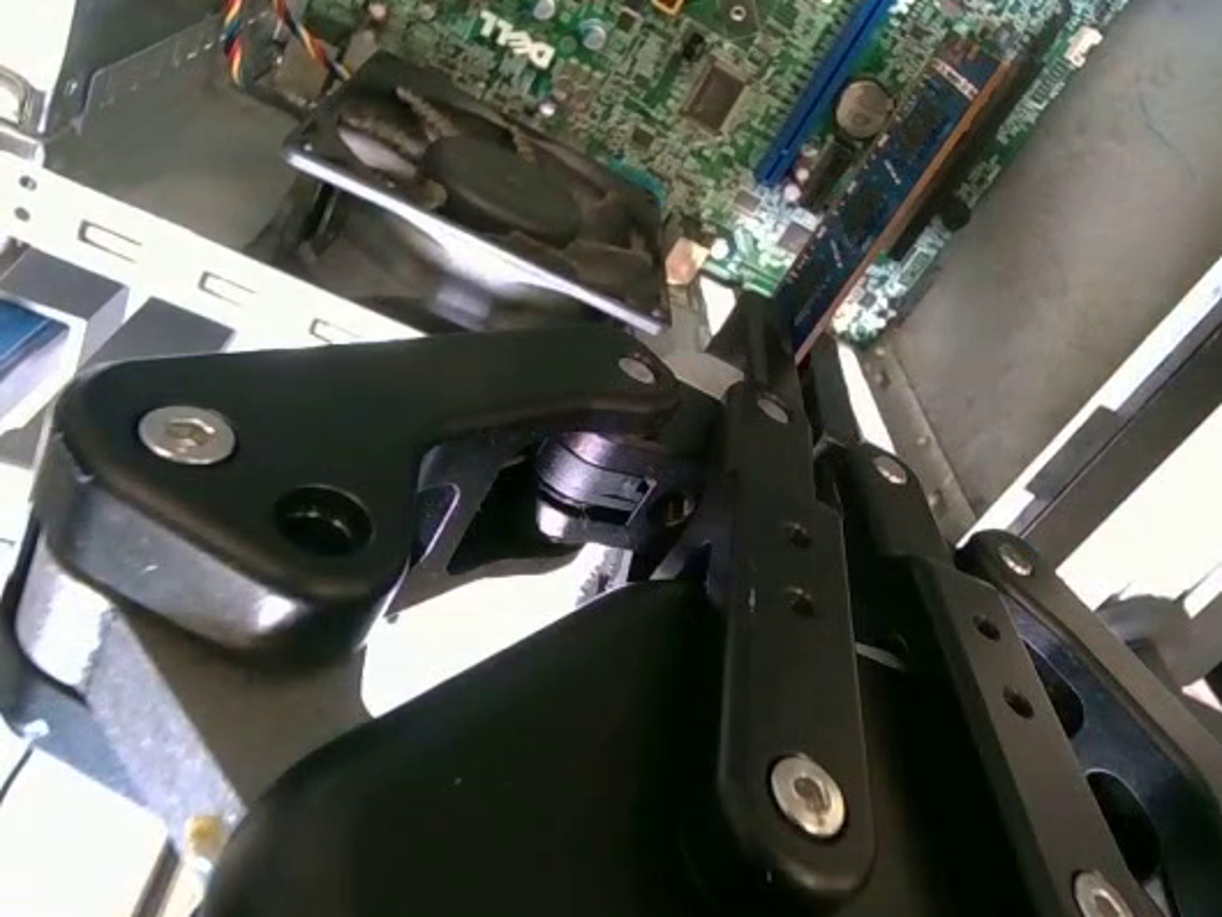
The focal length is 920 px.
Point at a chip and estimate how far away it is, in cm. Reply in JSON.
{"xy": [717, 95], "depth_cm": 32.7}
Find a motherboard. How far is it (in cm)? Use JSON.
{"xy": [809, 33], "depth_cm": 31.9}
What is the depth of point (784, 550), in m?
0.089
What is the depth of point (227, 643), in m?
0.067
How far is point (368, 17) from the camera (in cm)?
30.1
